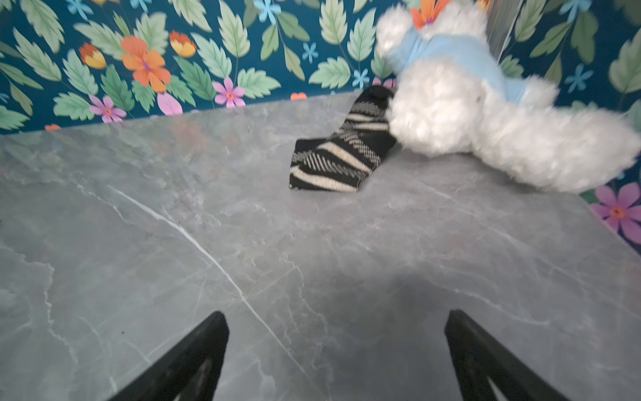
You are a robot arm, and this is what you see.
Query: Is it the case that point (531, 296) lies farther from the camera than point (580, 371)? Return a boolean.
Result: true
Query: Measure how far point (237, 219) and point (581, 72) are from each other.
Result: The straight-line distance between point (237, 219) and point (581, 72) is 45 cm.
Query: From where the camera sits, does point (87, 79) lie nearer than point (237, 219)? Return a boolean.
Result: false
Query: What distance separates point (306, 378) from the camera?
Result: Point (306, 378) sits 15 cm from the camera.
Query: Work out how far point (581, 72) is from the camera's viewpoint.
Result: The z-distance from the camera to point (581, 72) is 28 cm.
Query: What is the depth value of point (574, 94)?
Result: Point (574, 94) appears at a camera distance of 28 cm.
